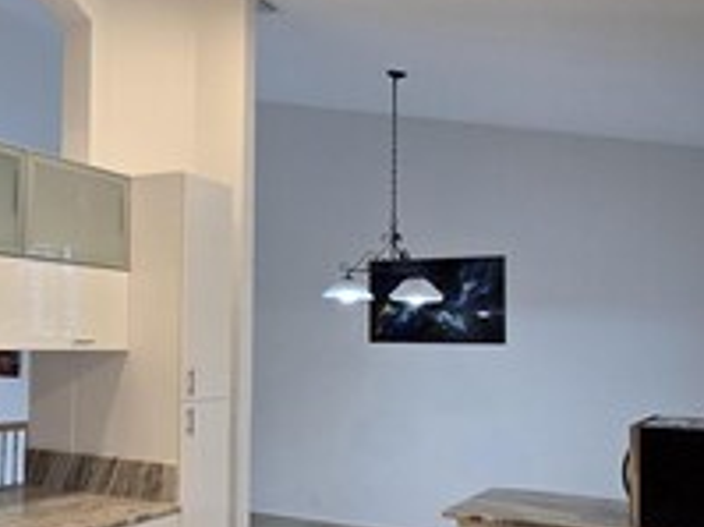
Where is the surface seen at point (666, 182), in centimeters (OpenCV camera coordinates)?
(198, -53, 742)

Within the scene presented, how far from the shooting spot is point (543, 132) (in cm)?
766

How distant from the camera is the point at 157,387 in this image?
4.04 meters

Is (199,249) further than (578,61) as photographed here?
No

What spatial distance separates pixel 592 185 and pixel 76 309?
4732 mm

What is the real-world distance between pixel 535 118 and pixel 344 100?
1.29 metres

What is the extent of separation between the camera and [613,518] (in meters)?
4.38

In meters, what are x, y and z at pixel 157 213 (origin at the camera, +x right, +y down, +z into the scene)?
(-0.82, -0.21, 4.11)

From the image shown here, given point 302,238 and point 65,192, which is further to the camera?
point 302,238

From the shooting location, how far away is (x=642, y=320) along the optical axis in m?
7.44

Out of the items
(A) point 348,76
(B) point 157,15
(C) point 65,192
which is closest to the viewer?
(C) point 65,192

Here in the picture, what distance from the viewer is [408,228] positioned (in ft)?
26.4

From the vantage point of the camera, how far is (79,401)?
4.17m

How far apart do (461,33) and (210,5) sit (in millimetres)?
1176

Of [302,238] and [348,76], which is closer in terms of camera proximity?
[348,76]

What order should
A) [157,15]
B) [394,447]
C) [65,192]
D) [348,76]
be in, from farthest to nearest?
1. [394,447]
2. [348,76]
3. [157,15]
4. [65,192]

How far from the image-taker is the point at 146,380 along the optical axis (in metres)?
4.06

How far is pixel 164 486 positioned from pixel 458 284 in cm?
420

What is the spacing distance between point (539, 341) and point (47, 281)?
4.77m

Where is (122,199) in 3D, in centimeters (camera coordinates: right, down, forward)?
(-97, -27, 408)

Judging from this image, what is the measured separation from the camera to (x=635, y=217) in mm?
7492

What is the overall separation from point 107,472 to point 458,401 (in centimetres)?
418

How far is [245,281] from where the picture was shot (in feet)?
15.4
